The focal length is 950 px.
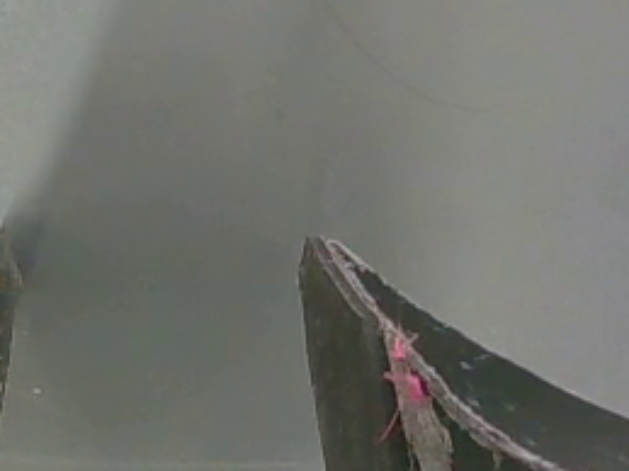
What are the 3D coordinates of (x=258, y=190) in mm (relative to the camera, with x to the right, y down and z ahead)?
(-9, -8, 159)

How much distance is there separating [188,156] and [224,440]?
0.049 meters

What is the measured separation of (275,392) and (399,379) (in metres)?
0.074

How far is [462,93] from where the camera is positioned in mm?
165

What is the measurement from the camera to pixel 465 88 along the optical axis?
0.165 m

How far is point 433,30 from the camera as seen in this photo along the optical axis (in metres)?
0.161

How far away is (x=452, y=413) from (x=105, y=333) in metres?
0.085

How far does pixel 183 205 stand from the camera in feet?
0.513

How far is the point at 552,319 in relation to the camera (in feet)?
0.583

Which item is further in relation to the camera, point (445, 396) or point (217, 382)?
point (217, 382)

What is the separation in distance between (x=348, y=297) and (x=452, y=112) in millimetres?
56

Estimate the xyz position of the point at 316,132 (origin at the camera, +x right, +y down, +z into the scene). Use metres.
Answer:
(0.000, -0.017, 0.160)

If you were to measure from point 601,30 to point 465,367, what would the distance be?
0.301ft

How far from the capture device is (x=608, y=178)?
0.573 ft

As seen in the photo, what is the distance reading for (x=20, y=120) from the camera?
0.482ft

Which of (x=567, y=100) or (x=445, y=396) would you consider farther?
(x=567, y=100)

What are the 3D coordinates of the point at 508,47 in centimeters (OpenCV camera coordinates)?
(3.3, -3.2, 16.5)

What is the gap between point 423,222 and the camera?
0.550ft

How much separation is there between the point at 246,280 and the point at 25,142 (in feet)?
0.143

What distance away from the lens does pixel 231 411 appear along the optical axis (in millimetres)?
166
